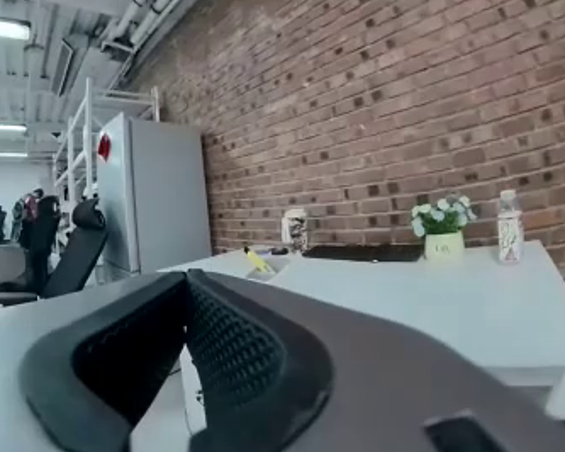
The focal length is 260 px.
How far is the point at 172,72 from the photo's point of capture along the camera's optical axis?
1640 millimetres

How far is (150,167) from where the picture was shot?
118.5 centimetres

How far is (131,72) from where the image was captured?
2.089 meters

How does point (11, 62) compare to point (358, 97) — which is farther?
point (11, 62)

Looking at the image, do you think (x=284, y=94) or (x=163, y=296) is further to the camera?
(x=284, y=94)

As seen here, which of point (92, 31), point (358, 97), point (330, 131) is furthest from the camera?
point (92, 31)

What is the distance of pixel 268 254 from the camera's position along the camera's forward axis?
1.182 m

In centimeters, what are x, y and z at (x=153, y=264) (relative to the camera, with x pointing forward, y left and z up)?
(123.1, 63.1, -22.4)

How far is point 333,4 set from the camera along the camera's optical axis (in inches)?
35.23

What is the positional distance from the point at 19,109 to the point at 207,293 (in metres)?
4.802

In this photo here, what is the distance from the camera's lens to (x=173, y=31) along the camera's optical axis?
1550 mm

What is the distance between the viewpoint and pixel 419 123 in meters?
0.877

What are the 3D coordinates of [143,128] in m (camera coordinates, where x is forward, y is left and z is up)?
(1.130, 0.709, 0.489)

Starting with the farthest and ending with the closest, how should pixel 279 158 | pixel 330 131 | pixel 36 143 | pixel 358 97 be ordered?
1. pixel 36 143
2. pixel 279 158
3. pixel 330 131
4. pixel 358 97

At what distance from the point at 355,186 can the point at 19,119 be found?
4.877 meters

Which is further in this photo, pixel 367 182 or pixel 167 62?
pixel 167 62

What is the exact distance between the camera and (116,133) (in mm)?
1066

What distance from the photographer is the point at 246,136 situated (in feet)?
4.364

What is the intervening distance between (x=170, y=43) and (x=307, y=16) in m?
1.326

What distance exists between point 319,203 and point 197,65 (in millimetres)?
1237

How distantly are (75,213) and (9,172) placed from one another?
3.586m

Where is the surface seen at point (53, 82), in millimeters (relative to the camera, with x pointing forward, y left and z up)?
(1867, 2635, 1577)

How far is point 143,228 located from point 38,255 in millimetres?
1101
